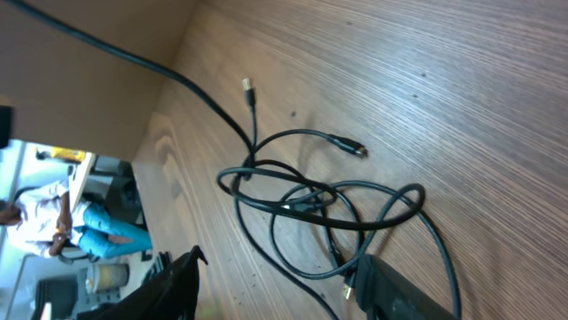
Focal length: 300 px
From the camera, how far is the surface at (323, 243)?
Answer:
~33.6 cm
What's the z-distance of the surface at (554, 132) from the camera?
Answer:
~20.8 cm
the depth at the surface at (452, 158)?
Answer:
~25.3 cm
How far is the surface at (134, 83) from me, looking through this camera?
Answer:
~76.6 cm
Range to the surface at (336, 80)?
Answer:
~36.1 cm
